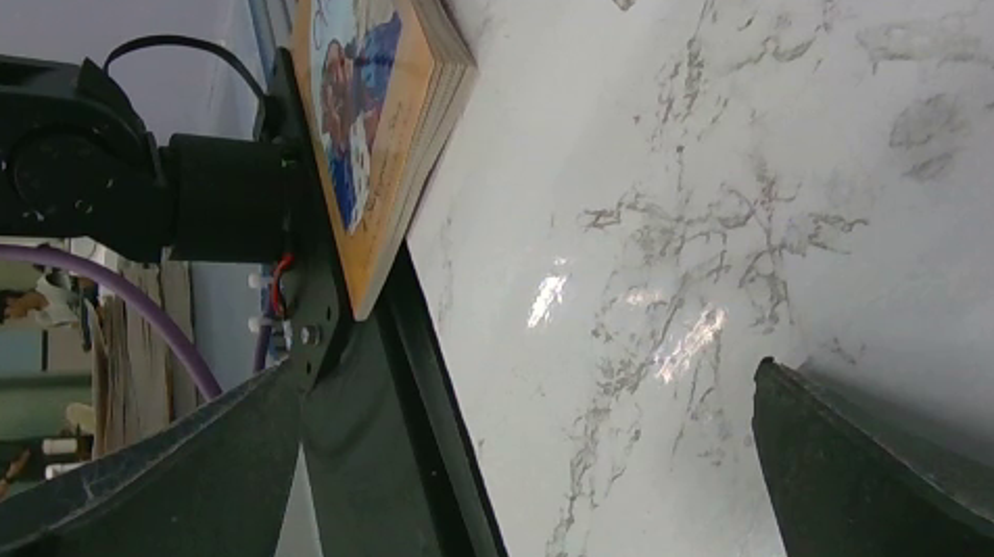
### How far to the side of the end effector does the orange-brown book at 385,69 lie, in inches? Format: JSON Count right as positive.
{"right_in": -2.2}

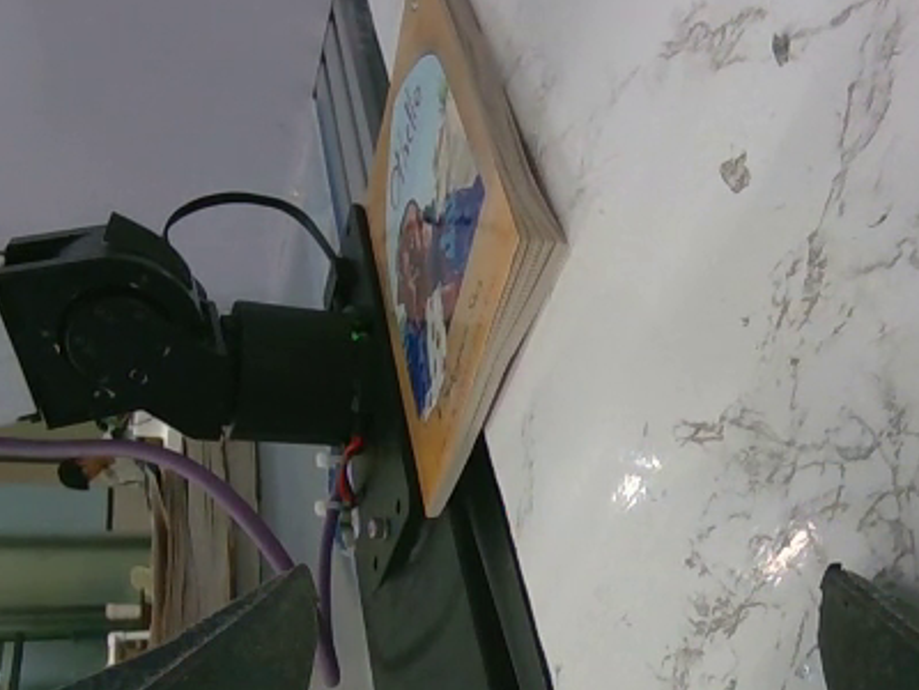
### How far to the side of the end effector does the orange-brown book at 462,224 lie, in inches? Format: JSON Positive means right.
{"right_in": -1.4}

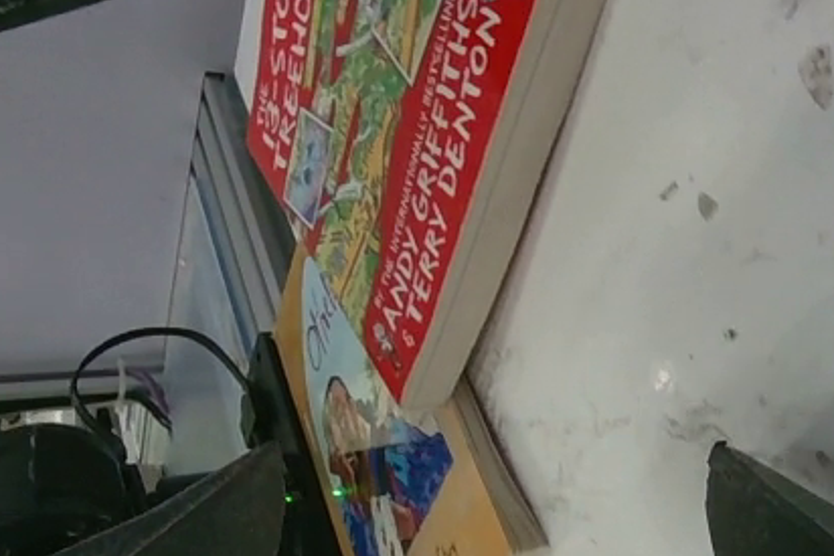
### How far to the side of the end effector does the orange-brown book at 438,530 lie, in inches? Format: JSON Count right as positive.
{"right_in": -0.8}

